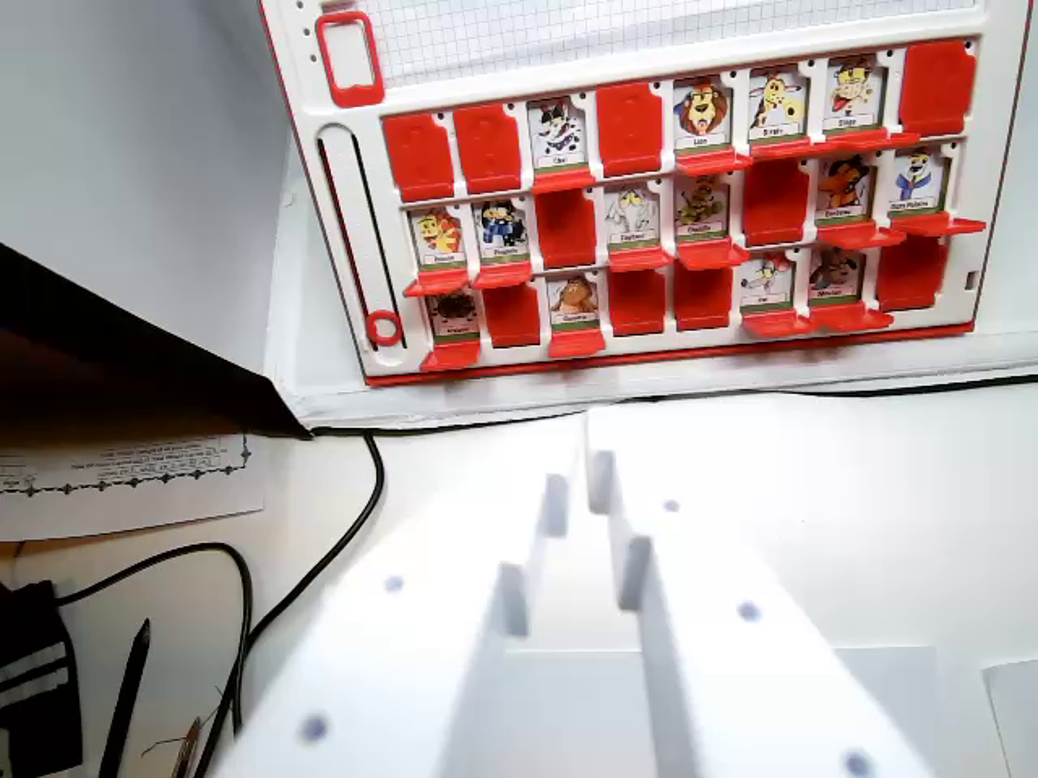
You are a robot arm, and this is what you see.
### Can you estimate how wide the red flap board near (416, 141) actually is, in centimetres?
~2.8 centimetres

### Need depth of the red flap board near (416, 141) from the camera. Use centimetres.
~25.9 centimetres

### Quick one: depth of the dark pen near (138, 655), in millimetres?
~291 millimetres

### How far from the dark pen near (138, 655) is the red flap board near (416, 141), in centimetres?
~29.6 centimetres

